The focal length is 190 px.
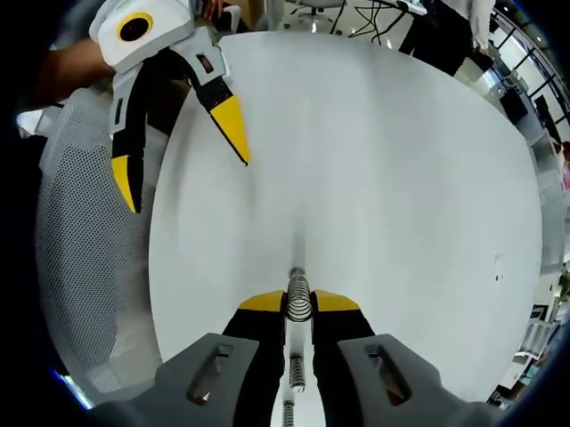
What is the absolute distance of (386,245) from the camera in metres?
0.185

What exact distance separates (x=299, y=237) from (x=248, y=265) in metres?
0.060

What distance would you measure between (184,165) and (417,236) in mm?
293

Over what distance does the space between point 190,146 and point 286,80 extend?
16.2cm

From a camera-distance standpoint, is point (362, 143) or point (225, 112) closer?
point (225, 112)

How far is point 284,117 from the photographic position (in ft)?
0.695

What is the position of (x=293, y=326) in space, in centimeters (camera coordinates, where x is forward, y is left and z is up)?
(16.9, -0.1, -12.1)

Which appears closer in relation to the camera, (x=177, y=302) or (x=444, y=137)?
(x=177, y=302)

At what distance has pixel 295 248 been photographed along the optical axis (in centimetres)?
18.4

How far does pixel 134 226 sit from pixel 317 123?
0.911ft

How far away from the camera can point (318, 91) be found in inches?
8.72

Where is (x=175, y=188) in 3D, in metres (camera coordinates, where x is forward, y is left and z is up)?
(0.195, 0.140, 0.026)

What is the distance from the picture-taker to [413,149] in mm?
208

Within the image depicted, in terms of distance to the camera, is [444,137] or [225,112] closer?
[225,112]

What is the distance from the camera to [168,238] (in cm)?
18.4

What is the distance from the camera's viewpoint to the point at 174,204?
0.192 meters

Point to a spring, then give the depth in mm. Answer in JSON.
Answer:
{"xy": [301, 300], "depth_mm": 104}

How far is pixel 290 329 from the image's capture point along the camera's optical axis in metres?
0.168
